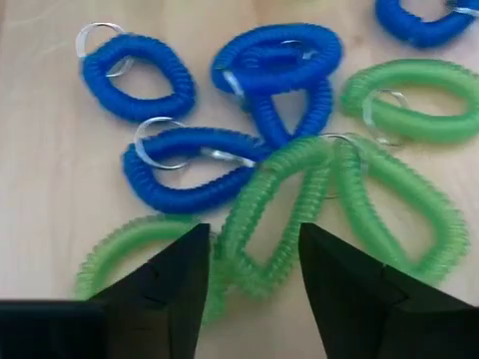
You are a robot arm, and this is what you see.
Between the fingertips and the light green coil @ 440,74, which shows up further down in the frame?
The fingertips are further down in the frame.
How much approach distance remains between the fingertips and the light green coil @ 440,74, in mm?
46 mm along the approach axis.
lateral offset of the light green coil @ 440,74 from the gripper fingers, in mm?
Just about 79 mm to the right.
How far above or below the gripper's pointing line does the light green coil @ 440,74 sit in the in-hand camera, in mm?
You need 52 mm up.
